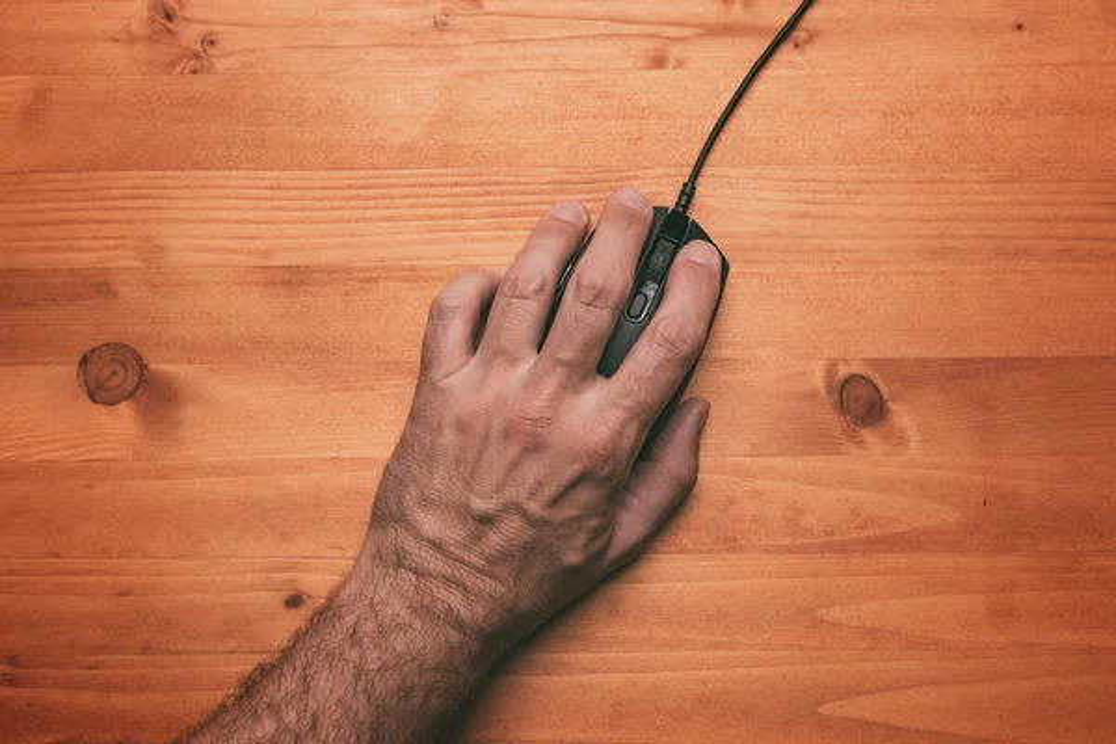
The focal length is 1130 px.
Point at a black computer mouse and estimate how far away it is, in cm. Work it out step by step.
Location: (648, 289)
Opposite edges: (611, 376), (679, 212)
Span in the image = √((679 - 611)² + (376 - 212)²) = 178 px
True span ≈ 7.0 cm
Distance = focal length × true span / span in the image = 1130 × 7.0 / 178 = 44.4 cm
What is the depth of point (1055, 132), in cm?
46.8
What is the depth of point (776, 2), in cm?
47.6
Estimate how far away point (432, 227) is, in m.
0.470
